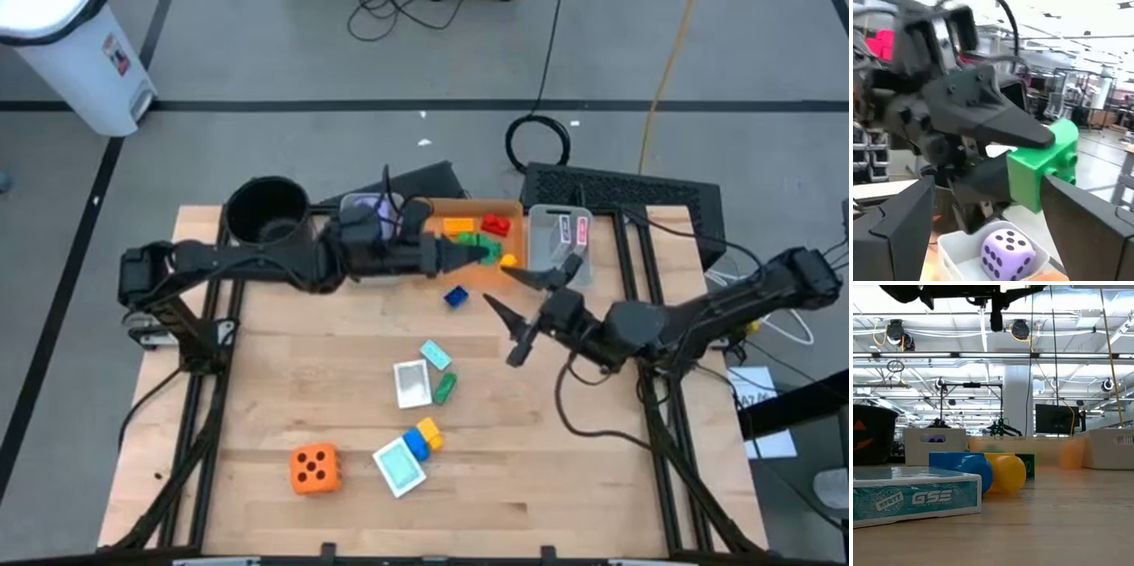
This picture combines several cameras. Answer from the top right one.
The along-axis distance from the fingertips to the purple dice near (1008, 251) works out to 28.0cm.
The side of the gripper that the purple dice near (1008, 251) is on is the right.
